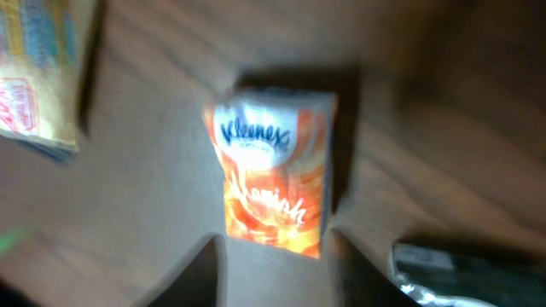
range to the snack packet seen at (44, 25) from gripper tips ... 132 mm
